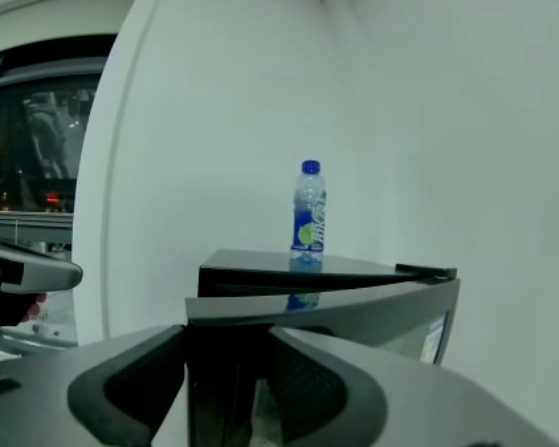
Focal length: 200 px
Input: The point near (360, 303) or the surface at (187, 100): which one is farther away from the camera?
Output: the surface at (187, 100)
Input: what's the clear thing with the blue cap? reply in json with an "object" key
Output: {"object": "plastic bottle"}
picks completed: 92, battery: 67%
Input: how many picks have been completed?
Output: 92 picks have been completed.
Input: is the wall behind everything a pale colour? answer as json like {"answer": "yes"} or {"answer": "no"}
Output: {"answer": "yes"}
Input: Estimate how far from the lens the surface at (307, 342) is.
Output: about 81 mm
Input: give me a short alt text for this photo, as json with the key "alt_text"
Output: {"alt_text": "a gripper's view of a glossy dark and silver surface in front of a plain pale wall"}
